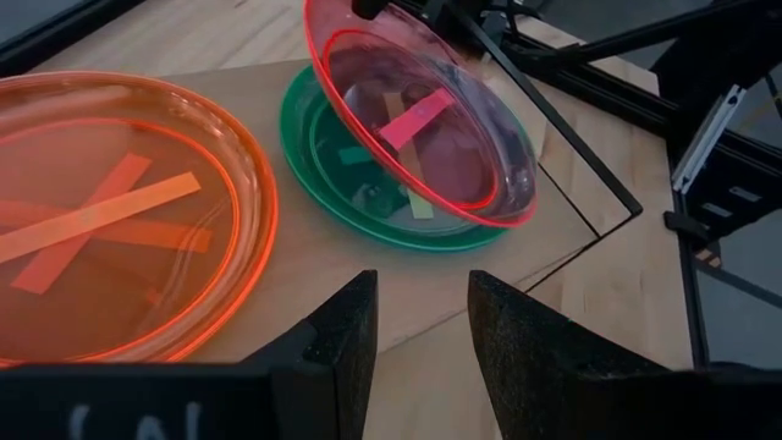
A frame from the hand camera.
In gripper-forward terms, how far away is the green plate @ (368, 183) from the tips?
120 millimeters

What's the fingertip-to-target distance if the target is the orange plate @ (116, 220)?
150 millimeters

aim check on the green plate @ (368, 183), tolerance 10 millimeters
(yes/no)
no

